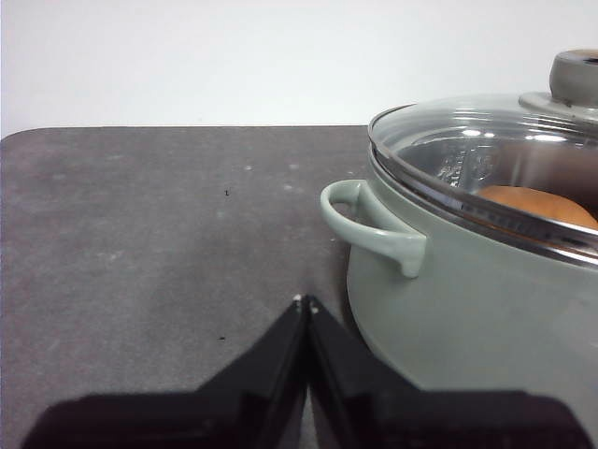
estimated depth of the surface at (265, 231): 43.9 cm
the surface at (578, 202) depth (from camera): 31.8 cm
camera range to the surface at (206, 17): 67.1 cm
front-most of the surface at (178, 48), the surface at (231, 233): the surface at (231, 233)
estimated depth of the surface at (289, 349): 9.5 cm
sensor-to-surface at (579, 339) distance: 17.6 cm
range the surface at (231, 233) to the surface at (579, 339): 32.2 cm
